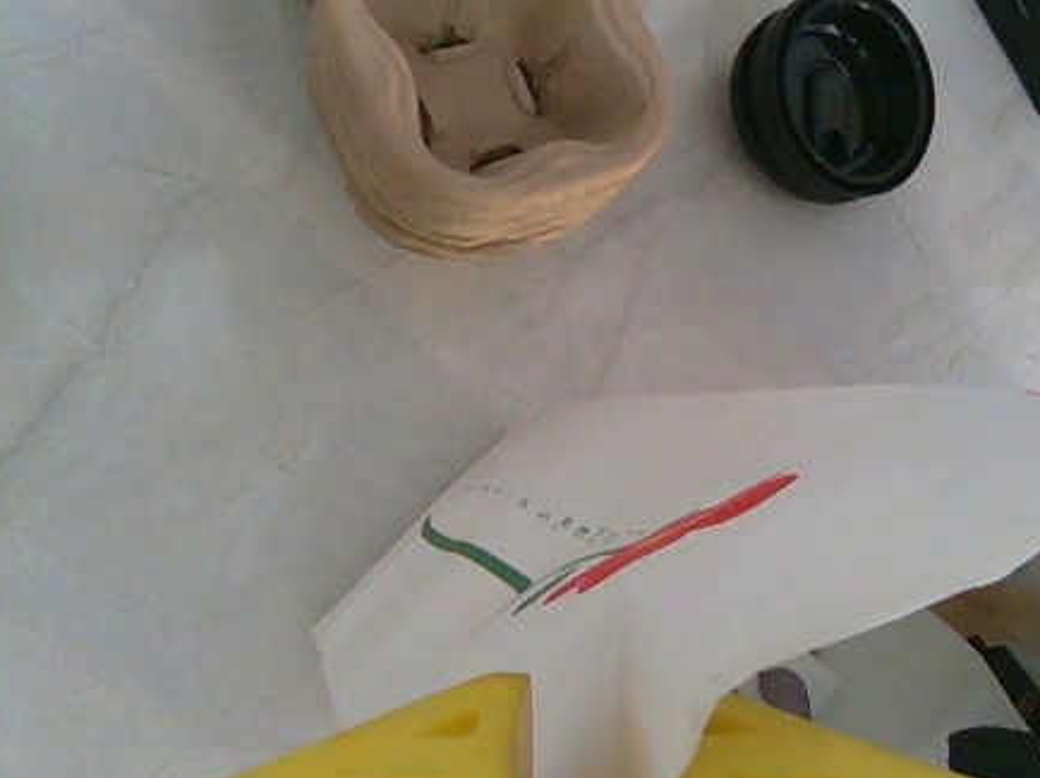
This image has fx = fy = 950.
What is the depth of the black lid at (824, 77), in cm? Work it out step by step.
Real size ≈ 8.6 cm
Edges: (789, 6), (881, 190)
Size in pixels = √((881 - 789)² + (190 - 6)²) = 206 px
Distance = focal length × real size / size in pixels = 950 × 8.6 / 206 = 39.7 cm
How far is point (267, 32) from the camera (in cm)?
36.2
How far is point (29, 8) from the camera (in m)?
0.335
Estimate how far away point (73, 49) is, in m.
0.336
